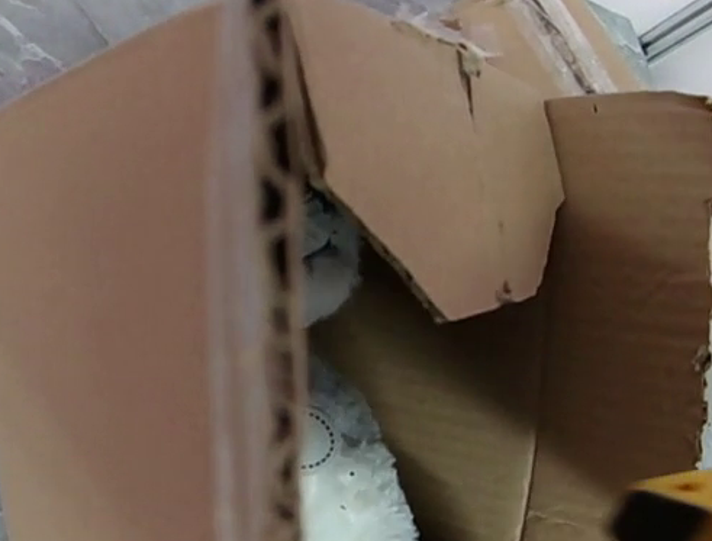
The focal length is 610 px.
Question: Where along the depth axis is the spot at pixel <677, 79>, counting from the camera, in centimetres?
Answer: 72.9

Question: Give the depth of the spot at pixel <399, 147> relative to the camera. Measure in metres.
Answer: 0.119

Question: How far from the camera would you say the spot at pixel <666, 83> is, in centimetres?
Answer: 74.7

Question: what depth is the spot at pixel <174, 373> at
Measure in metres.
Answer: 0.117

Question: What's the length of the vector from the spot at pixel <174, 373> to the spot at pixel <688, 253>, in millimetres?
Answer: 151

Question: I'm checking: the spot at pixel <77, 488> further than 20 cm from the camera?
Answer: Nope.

